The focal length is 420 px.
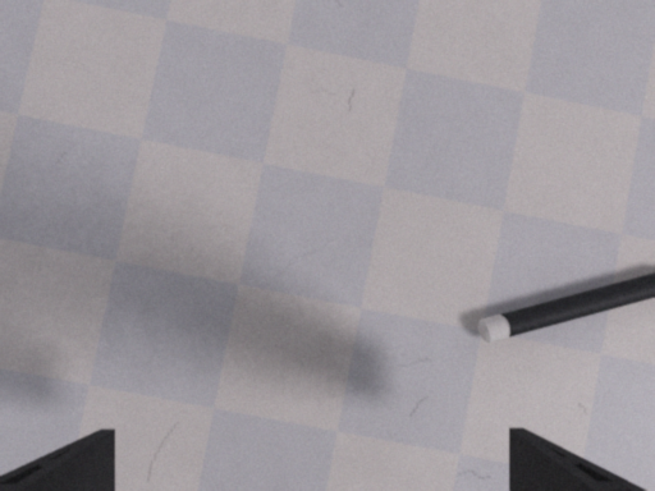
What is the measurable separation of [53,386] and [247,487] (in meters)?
0.08

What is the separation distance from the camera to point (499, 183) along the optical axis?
0.506 feet

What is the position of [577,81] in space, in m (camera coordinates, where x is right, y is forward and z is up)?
(0.093, 0.156, 0.061)

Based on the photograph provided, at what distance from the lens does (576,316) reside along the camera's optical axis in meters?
0.15

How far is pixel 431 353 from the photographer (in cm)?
15.2

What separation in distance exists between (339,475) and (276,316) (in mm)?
61

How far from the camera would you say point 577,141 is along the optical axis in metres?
0.16

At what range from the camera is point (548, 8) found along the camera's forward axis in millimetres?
157

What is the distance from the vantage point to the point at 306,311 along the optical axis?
0.496ft

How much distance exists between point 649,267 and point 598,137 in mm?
52

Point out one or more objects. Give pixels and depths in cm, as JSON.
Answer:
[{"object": "pen", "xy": [567, 308], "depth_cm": 14.5}]

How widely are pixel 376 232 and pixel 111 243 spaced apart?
0.10 m

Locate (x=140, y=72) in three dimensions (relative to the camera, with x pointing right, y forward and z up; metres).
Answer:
(-0.068, 0.152, 0.063)

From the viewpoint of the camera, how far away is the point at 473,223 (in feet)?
0.50

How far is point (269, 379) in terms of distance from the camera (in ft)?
0.49
